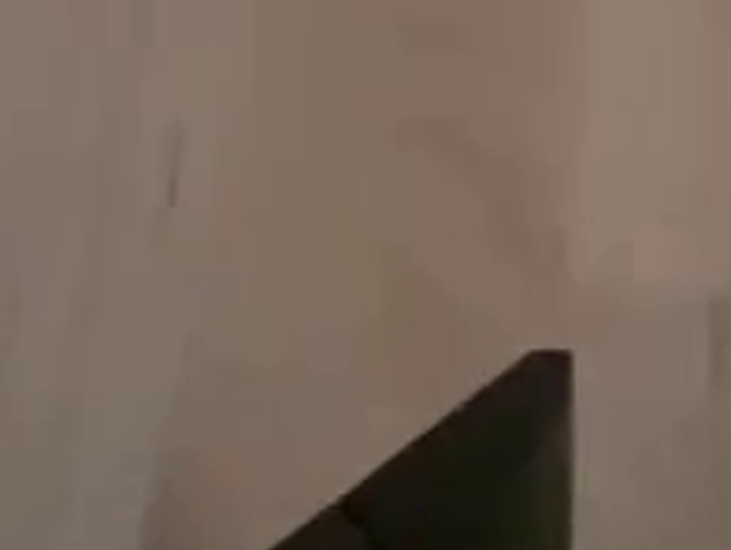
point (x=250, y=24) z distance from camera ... 16.5 cm
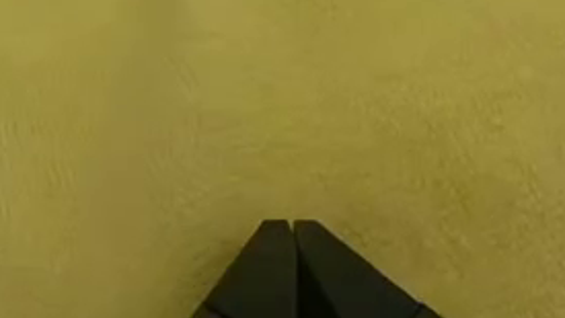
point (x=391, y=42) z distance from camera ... 12.2 cm
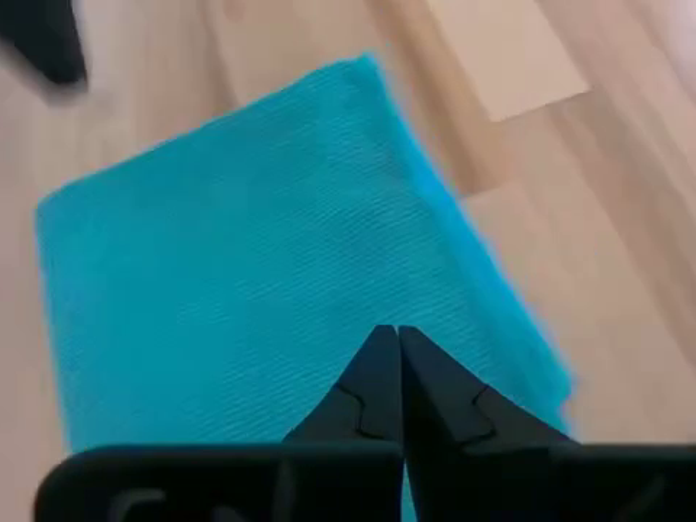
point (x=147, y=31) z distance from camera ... 23.5 cm
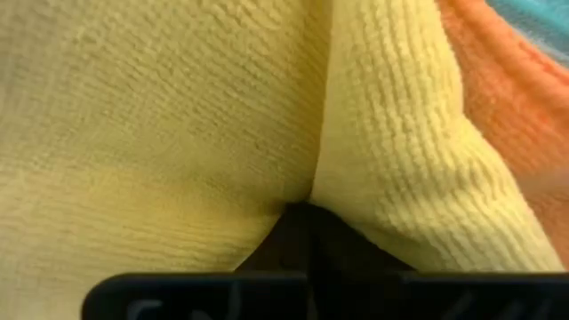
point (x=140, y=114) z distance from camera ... 8.5 cm
